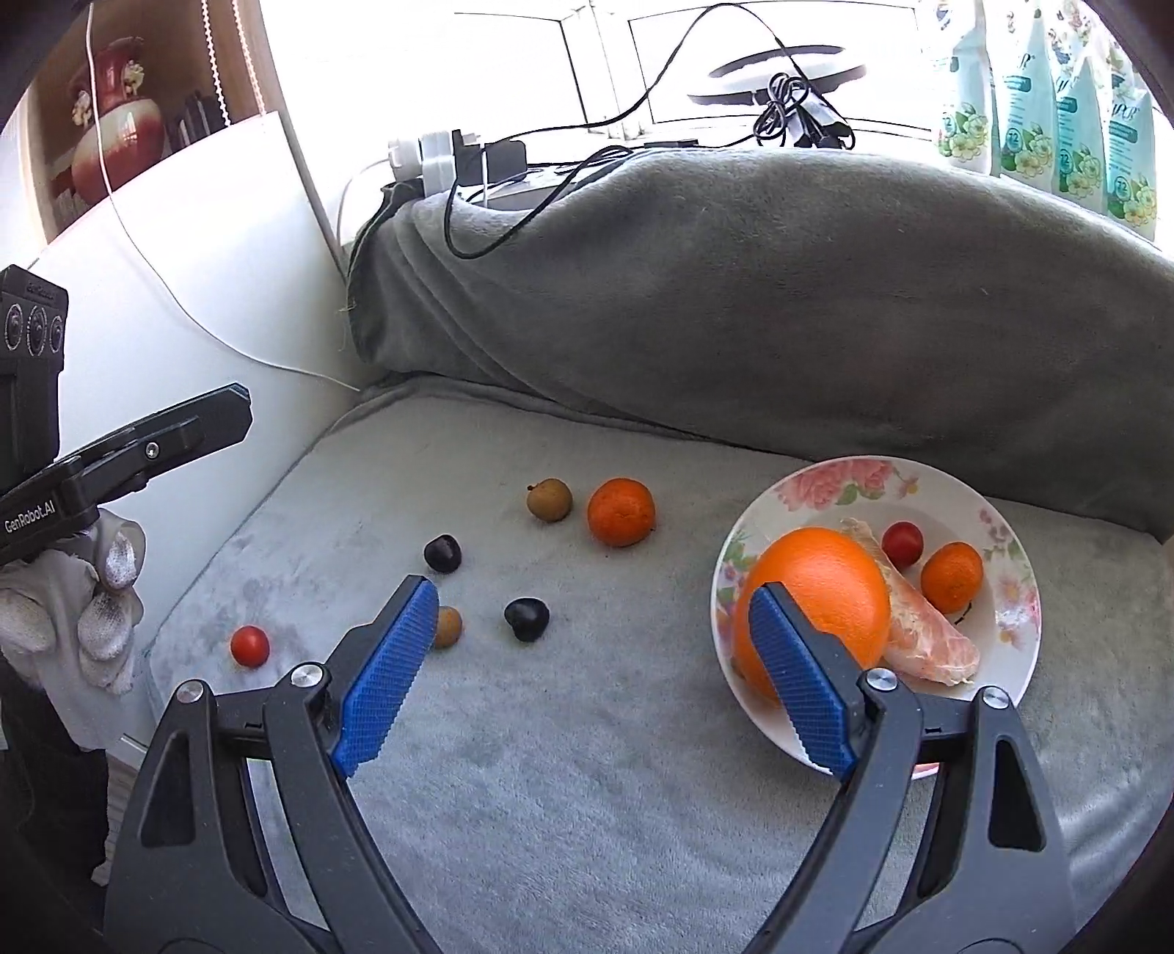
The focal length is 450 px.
From the camera's view, does putting your hand on the left side of the small orange mandarin located at (621, 510) and pushing move the small orange mandarin located at (621, 510) toward the red cherry tomato located at (250, 646)?
No
Should a rope on the red cherry tomato located at (250, 646) be pulled rightwards to centre it in the frame?
Yes
